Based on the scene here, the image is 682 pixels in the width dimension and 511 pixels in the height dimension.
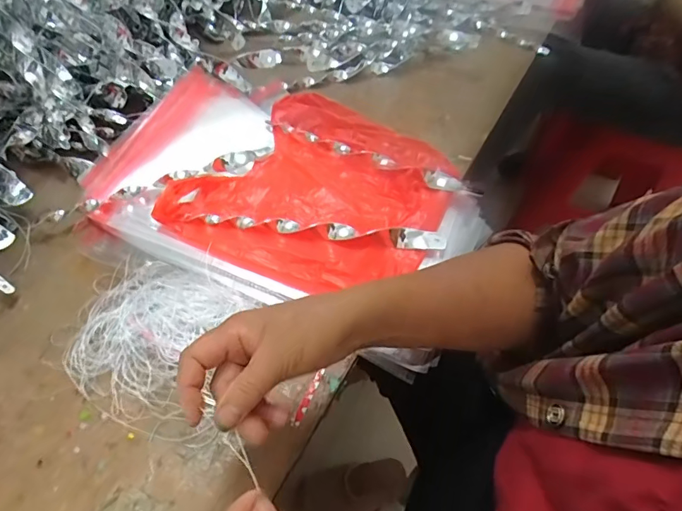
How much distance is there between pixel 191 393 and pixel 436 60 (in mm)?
682

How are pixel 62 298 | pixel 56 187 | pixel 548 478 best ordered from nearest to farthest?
pixel 548 478 → pixel 62 298 → pixel 56 187

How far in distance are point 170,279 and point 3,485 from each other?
213 mm

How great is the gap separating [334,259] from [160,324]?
0.179 m

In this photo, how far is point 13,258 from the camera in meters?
0.468

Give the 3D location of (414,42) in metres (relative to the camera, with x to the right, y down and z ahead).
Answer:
(0.119, -0.353, 0.756)

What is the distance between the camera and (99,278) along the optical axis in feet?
1.520

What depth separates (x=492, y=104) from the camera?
0.750 m

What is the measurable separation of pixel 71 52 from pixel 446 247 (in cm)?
54.1

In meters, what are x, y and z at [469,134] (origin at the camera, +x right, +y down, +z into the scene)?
(0.199, -0.190, 0.728)

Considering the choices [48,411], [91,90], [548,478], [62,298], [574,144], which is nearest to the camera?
[548,478]

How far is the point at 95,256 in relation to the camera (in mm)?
466

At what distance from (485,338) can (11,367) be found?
0.418 m

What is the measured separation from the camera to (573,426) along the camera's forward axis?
0.951 feet

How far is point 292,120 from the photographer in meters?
0.614

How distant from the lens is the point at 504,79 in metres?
0.794

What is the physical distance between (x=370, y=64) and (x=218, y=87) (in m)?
0.266

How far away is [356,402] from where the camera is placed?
101.8 centimetres

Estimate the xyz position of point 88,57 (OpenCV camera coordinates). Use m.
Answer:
(-0.343, -0.270, 0.589)

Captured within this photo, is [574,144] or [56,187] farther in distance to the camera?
[574,144]

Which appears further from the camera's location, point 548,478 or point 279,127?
point 279,127

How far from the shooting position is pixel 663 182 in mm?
1316

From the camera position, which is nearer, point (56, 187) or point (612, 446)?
point (612, 446)
